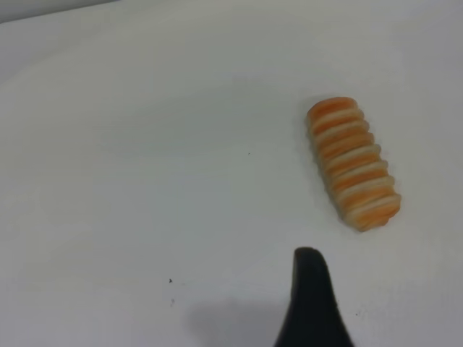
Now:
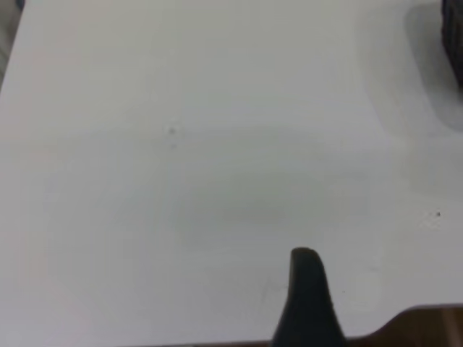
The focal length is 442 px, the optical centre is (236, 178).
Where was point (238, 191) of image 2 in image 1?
out of view
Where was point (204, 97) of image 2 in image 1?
[199, 233]
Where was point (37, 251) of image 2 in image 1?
out of view
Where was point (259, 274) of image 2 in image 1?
out of view
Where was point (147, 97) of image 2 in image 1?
[138, 241]
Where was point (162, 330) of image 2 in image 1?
out of view
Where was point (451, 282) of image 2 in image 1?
out of view
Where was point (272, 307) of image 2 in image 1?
out of view
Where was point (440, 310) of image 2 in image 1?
out of view
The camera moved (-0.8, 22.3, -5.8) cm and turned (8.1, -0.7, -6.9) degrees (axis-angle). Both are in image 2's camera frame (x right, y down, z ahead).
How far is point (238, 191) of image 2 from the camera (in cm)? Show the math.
Same point in image 1: out of view, so can't triangulate
Depth: about 47.4 cm
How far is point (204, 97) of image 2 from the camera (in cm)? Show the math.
Same point in image 1: (199, 233)
Lens distortion: small
With the camera's turn undone = (199, 233) rotated by (-8.1, 0.7, 6.9) degrees = (193, 293)
Shift in y = 293 - 97 = 196 px
Pixels from centre = 293 - 178 = 115 px
Depth = (focal length * move down - pixels from centre * move ahead) / shift = (442 * 22.3 - 115 * (-5.8)) / 196 = (9856.6 - (-667)) / 196 = 10523.6 / 196 = 53.7 cm
